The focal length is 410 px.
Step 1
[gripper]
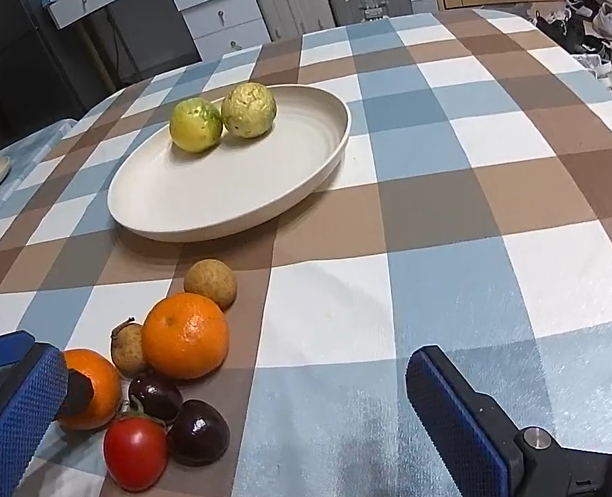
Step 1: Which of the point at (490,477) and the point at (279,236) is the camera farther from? The point at (279,236).
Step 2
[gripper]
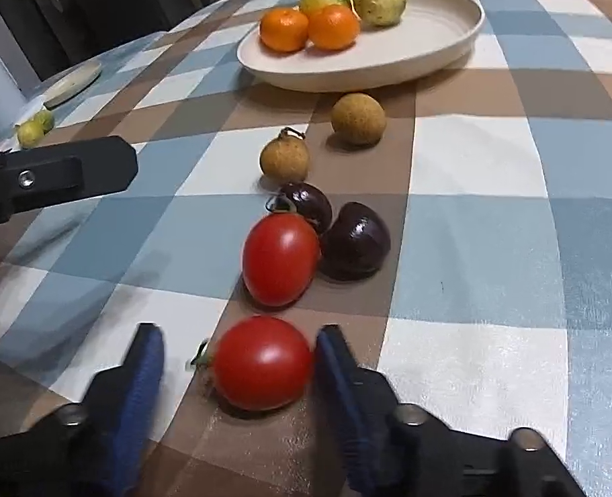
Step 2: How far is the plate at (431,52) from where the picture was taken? Approx. 0.223 m.
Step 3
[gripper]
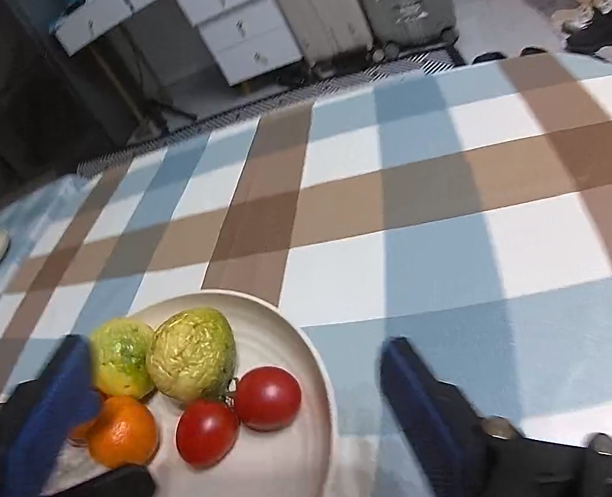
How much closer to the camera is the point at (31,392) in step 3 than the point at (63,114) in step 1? 1.936 m.
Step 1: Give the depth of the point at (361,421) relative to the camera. Approx. 0.164 m.
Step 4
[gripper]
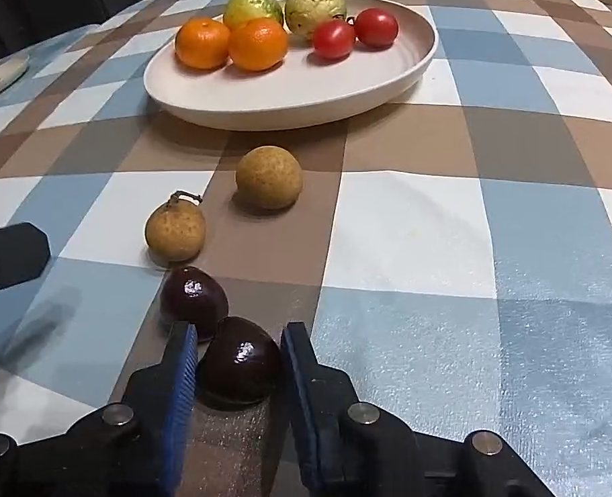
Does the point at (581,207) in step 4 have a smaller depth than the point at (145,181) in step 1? Yes.
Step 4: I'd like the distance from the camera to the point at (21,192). Approx. 0.228 m.
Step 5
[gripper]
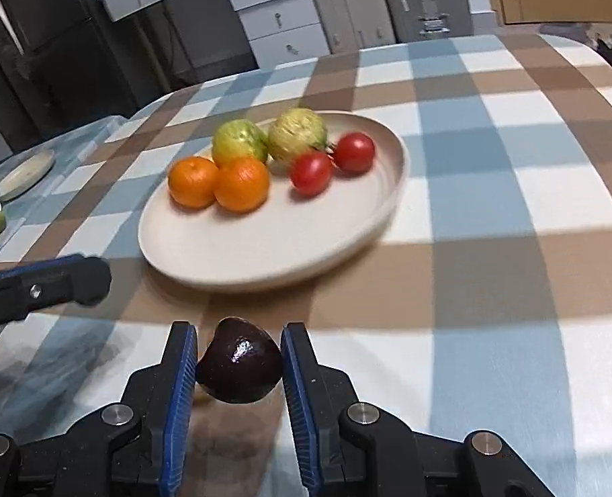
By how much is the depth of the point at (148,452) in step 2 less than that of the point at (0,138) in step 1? 2.081 m.
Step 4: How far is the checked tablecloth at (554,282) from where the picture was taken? Approx. 0.143 m.
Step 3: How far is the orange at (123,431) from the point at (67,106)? Approx. 2.198 m.
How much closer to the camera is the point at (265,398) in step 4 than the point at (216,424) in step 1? 0.032 m.
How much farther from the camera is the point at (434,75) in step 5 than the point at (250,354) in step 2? 0.300 m.
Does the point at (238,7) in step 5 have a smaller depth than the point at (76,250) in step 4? No.
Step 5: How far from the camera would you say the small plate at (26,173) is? Approx. 0.864 m.
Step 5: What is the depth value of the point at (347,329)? Approx. 0.213 m.
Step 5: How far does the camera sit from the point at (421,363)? Approx. 0.187 m.
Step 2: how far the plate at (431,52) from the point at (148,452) Approx. 0.252 m.
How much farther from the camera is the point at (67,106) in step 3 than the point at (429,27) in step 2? 1.539 m.
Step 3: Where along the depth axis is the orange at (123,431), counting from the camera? Approx. 0.183 m.
